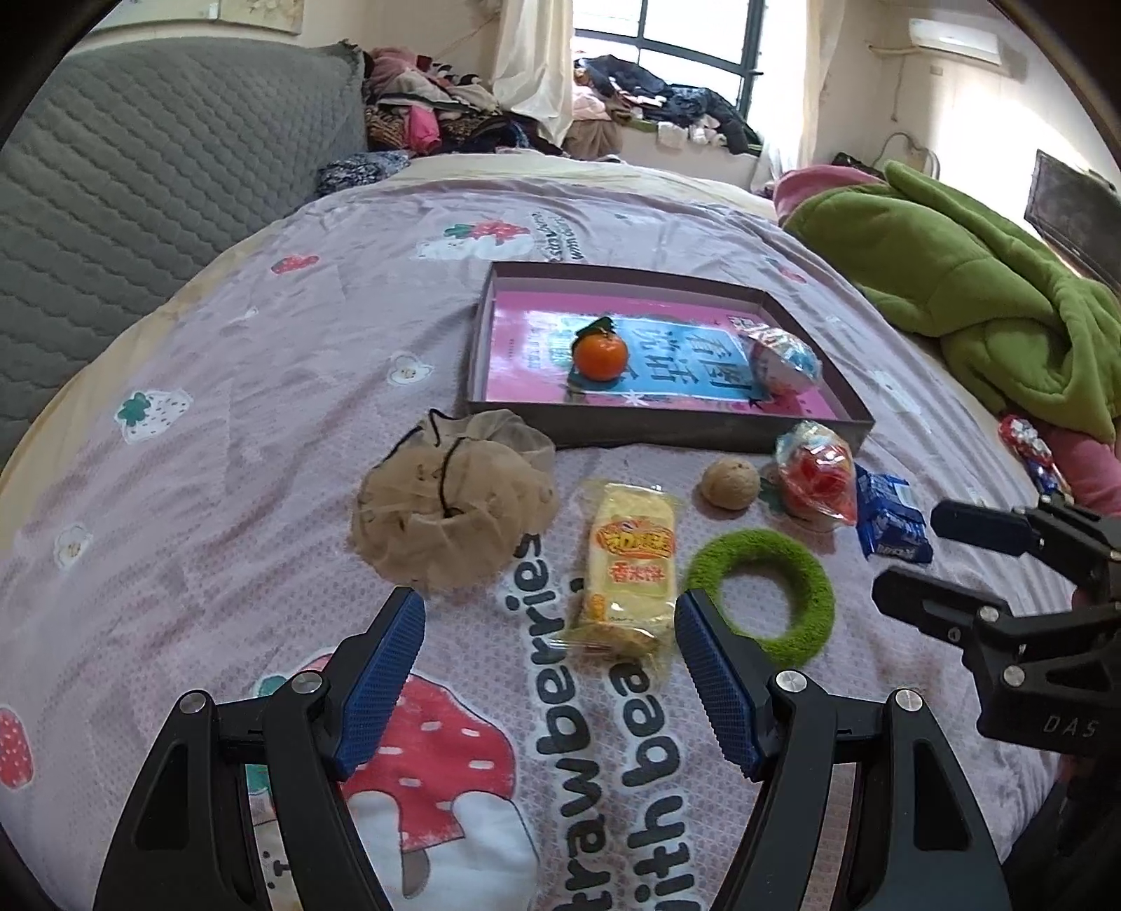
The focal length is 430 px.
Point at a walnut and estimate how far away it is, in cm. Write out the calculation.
Location: (731, 482)
Edge pixels: (719, 510), (740, 458)
Span in pixels = √((740 - 719)² + (510 - 458)²) = 56 px
Physical span ≈ 3.0 cm
Depth = focal length × physical span / span in pixels = 430 × 3.0 / 56 = 23.0 cm
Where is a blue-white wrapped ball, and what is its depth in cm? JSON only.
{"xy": [785, 357], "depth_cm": 28.1}
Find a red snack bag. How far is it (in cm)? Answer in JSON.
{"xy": [817, 476], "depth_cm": 20.1}
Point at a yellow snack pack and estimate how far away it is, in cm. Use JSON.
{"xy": [630, 560], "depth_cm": 18.0}
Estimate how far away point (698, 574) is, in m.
0.177
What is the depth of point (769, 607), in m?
0.183
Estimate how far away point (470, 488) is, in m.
0.183
